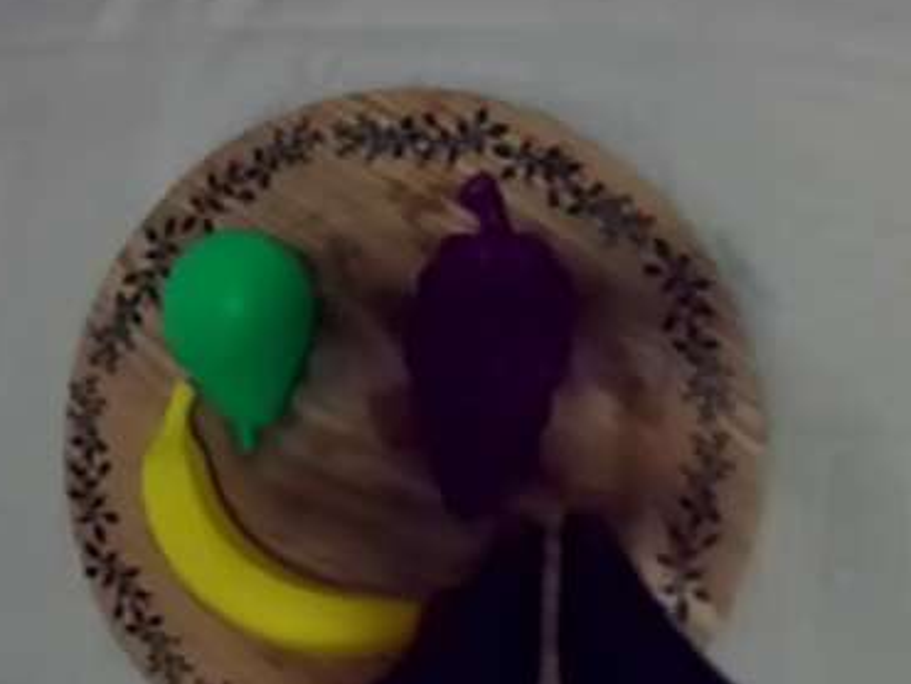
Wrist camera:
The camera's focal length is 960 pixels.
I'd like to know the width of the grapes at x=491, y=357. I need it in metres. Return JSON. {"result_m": 0.065}
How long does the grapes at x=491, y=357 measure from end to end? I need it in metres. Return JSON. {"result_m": 0.110}
